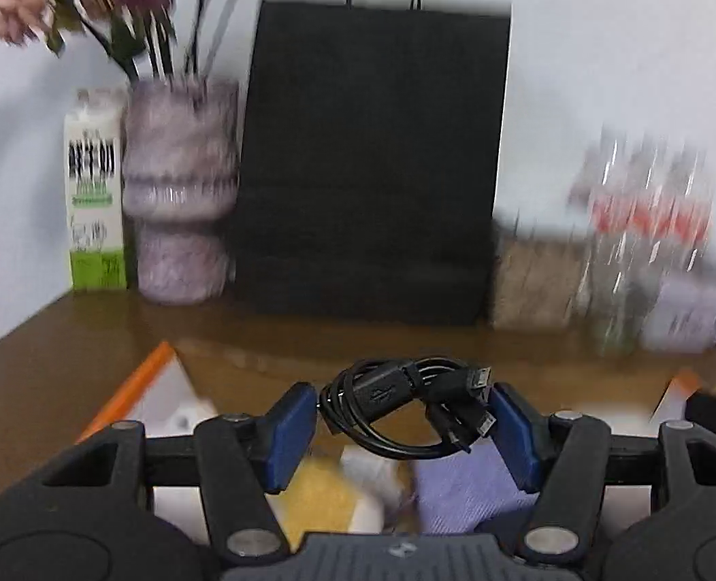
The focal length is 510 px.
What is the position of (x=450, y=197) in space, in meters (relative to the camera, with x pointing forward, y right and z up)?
(0.478, 0.089, 0.089)

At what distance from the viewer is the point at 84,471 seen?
0.084 meters

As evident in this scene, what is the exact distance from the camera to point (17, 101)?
57.8cm

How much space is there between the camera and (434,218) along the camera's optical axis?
1.593ft

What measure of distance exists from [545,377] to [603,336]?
248 mm

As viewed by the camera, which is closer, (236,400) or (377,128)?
(236,400)

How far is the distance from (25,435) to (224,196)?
1.024 ft

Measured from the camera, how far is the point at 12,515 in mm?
58

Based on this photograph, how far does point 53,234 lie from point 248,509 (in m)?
0.719

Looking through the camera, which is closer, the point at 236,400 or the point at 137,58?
the point at 236,400

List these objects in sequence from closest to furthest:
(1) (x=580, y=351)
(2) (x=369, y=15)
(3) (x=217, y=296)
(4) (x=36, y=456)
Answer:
(4) (x=36, y=456) → (2) (x=369, y=15) → (1) (x=580, y=351) → (3) (x=217, y=296)

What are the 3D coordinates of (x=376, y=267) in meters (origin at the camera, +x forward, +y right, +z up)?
(0.503, 0.018, 0.023)

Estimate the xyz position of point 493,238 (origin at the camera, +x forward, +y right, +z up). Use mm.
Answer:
(502, 137, 53)

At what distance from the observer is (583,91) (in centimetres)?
53.5

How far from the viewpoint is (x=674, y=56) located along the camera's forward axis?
0.504 m

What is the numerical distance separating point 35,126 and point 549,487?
75.9 centimetres

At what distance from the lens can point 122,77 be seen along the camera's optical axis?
563 mm

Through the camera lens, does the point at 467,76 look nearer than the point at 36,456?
No

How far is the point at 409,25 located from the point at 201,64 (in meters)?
0.249

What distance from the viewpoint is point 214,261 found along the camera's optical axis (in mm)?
544

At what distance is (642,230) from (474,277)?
0.226 meters

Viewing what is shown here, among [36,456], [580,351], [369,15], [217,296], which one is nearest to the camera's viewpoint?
[36,456]

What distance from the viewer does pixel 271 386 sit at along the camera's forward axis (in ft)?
0.989
